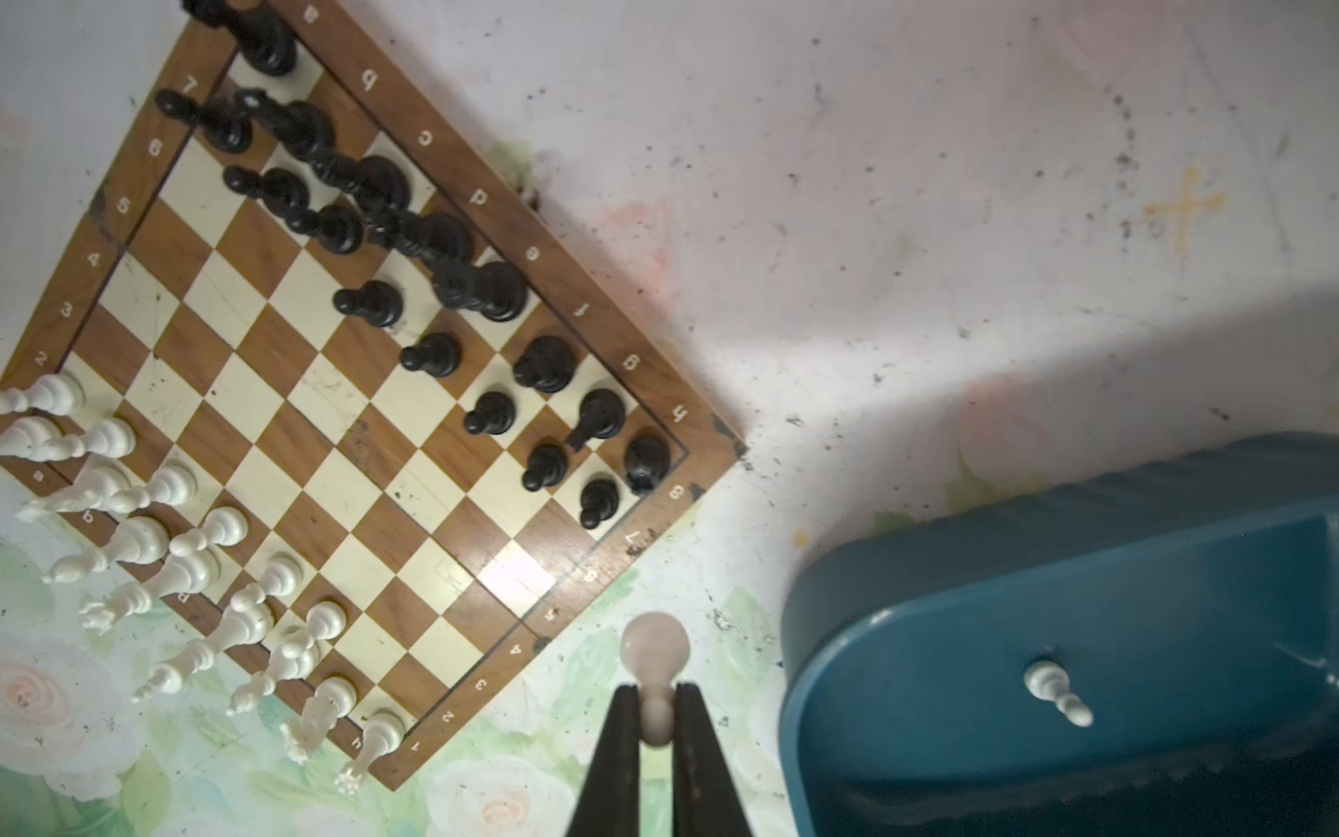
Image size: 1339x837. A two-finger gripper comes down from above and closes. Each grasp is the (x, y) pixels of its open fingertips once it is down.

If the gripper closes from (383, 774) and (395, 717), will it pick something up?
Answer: Yes

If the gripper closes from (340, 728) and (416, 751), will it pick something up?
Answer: No

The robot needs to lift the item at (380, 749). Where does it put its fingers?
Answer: [[375, 769], [384, 714]]

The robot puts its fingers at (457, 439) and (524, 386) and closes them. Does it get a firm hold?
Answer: Yes

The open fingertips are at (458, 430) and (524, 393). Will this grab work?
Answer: Yes

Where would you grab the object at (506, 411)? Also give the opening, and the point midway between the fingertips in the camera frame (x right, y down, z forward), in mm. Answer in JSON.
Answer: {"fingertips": [[460, 434], [522, 392]], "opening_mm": 30, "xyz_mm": [-63, -10, 179]}

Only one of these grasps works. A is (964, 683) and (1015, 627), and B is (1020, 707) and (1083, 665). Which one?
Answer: B

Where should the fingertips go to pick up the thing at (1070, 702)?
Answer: [[1022, 711], [1068, 654]]

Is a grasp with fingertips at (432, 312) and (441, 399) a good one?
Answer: Yes

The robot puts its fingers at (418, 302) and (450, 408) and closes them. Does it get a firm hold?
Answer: Yes

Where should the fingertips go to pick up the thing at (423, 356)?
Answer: [[414, 308], [461, 400]]

